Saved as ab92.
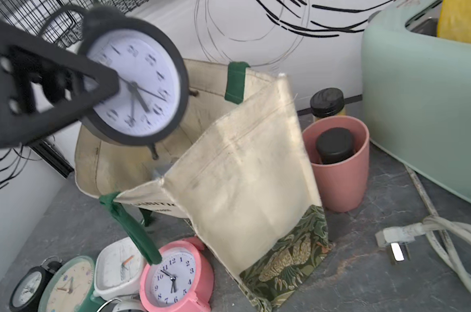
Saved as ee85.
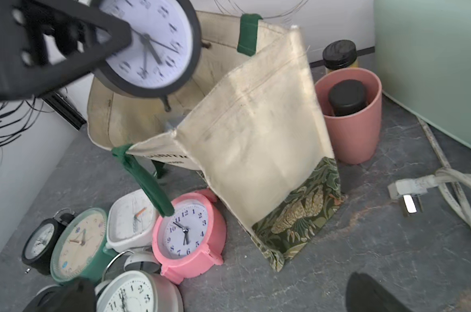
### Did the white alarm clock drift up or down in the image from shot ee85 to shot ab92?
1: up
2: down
2

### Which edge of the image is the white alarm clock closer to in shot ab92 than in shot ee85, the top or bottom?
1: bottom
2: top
1

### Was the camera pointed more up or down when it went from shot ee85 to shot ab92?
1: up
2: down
1

